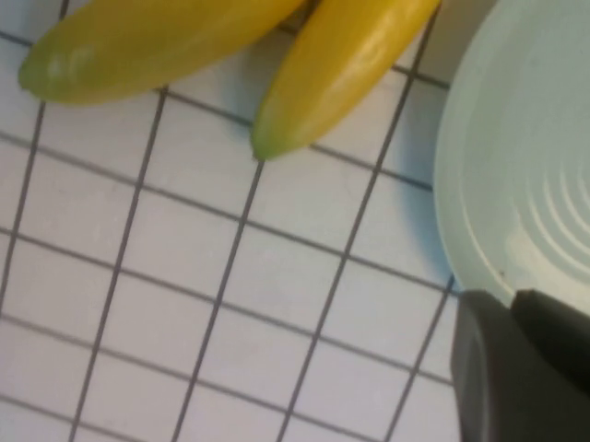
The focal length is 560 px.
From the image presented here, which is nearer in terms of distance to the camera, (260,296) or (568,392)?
(568,392)

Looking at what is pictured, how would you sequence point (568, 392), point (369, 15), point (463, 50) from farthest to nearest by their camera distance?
point (463, 50) > point (369, 15) > point (568, 392)

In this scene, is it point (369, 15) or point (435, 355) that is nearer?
point (369, 15)

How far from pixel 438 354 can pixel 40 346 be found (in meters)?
0.19

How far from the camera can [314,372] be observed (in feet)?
0.87

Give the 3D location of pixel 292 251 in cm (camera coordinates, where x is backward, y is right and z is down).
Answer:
(-25.4, 0.0, 0.9)

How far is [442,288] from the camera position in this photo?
256 millimetres

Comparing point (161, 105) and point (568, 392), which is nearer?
point (568, 392)

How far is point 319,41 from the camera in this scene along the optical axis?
0.21 meters

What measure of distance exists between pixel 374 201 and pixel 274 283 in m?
0.06

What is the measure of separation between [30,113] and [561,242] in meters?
0.24

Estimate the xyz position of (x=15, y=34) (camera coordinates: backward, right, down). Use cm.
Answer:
(-23.9, -11.8, -8.4)

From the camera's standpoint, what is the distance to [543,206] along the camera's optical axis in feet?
0.81

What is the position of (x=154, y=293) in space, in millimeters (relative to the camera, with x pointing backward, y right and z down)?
(-259, -64, 28)

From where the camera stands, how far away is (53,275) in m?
0.26

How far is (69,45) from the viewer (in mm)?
211

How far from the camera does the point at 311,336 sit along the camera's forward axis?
0.858 feet

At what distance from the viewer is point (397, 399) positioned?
266 millimetres

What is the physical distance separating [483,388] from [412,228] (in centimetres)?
17.6

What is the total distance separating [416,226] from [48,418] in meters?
0.20

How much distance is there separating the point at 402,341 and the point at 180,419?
0.372ft

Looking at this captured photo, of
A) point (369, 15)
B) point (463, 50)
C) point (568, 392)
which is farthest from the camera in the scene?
point (463, 50)

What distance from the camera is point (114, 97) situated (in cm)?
22.2
